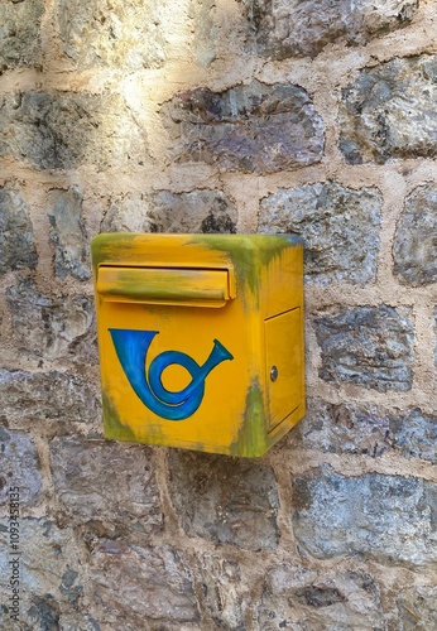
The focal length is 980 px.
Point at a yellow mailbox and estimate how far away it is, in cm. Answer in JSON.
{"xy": [201, 340], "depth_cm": 187.4}
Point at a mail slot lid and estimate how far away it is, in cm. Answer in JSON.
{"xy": [164, 285], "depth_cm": 186.6}
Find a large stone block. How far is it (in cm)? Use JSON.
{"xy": [246, 128], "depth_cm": 204.3}
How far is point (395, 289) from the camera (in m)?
1.972
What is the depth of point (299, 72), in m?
1.976
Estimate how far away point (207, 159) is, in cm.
208.6
